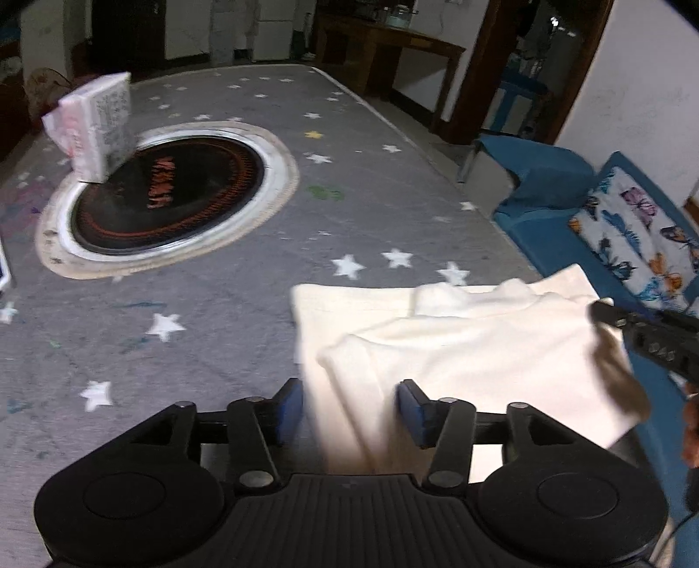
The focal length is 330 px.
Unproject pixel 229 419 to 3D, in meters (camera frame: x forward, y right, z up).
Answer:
(0.086, -0.036, -0.033)

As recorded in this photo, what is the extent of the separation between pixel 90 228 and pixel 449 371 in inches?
13.32

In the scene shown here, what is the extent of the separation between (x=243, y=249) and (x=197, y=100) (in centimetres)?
42.9

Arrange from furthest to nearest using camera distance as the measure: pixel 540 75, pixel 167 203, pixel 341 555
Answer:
pixel 540 75 → pixel 167 203 → pixel 341 555

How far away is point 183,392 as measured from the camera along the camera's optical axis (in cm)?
16.8

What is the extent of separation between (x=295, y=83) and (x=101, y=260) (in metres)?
0.559

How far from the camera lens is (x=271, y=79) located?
56.4 cm

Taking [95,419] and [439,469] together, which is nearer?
[439,469]

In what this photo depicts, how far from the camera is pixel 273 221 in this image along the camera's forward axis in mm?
271

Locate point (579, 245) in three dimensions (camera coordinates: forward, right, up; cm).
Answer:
(96.9, 83.9, 22.7)

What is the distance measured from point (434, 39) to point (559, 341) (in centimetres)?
223.5

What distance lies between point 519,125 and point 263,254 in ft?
10.876

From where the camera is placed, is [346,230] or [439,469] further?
[346,230]

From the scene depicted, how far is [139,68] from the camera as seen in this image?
8.371 feet

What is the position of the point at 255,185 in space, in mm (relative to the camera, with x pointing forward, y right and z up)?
(304, -97, 124)

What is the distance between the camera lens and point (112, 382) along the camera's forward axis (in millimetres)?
159

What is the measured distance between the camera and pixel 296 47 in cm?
318.8

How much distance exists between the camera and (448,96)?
76.60 inches

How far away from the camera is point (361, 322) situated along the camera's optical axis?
199 mm

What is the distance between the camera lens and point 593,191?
3.426ft

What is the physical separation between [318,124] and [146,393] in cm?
41.6

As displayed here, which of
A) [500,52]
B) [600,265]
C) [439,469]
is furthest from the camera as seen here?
[500,52]

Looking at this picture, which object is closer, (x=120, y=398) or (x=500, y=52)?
(x=120, y=398)
